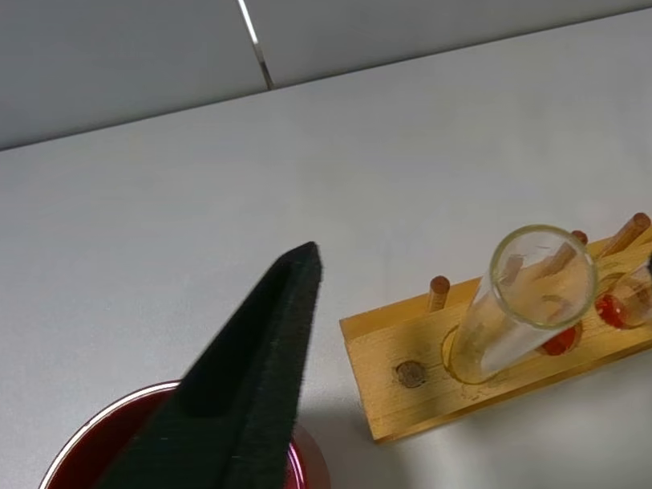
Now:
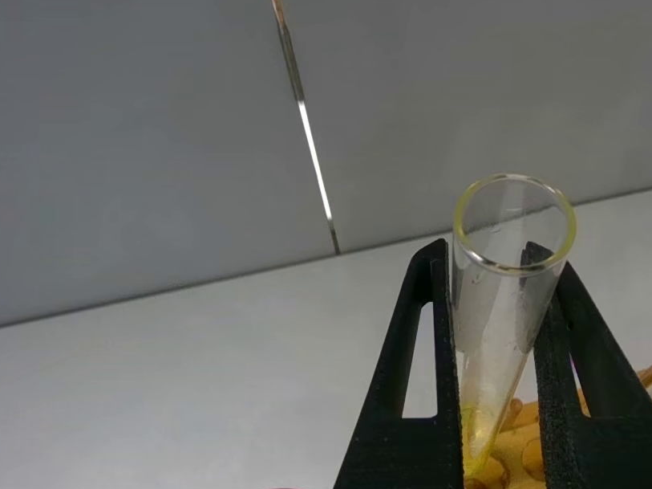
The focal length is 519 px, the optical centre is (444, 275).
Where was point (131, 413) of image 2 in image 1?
[2, 297]
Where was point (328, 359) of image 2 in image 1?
[262, 220]
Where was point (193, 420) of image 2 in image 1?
[88, 302]
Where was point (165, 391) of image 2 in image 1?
[47, 267]
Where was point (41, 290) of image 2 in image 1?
out of view
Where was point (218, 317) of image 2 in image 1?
[112, 172]
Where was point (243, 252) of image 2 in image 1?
[133, 80]
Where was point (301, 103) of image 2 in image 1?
out of view
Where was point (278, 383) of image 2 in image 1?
[198, 252]
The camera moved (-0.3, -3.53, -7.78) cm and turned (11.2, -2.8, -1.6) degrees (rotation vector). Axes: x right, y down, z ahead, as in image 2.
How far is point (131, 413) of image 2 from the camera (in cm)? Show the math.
In image 1: (2, 297)
Lens distortion: small
With the camera's turn undone = (2, 297) rotated by (-11.2, 2.8, 1.6) degrees = (32, 386)
Parallax in x = 32 - 131 = -99 px
Pixels from centre = 32 - 444 = -412 px
Depth = (focal length * move right - pixels from centre * move ahead) / parallax = (519 * (-0.3) - (-412) * (-7.78)) / (-99) = (-155.7 - 3205.36) / (-99) = -3361.06 / (-99) = 34.0 cm
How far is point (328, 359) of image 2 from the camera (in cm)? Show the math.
In image 1: (262, 220)
Lens distortion: small
With the camera's turn undone = (262, 220) rotated by (-11.2, 2.8, 1.6) degrees = (291, 317)
Parallax in y = 317 - 359 = -42 px
Pixels from centre = 317 - 275 = 42 px
Depth = (focal length * move down - pixels from centre * move ahead) / parallax = (519 * (-3.53) - 42 * (-7.78)) / (-42) = (-1832.07 - (-326.76)) / (-42) = -1505.31 / (-42) = 35.8 cm
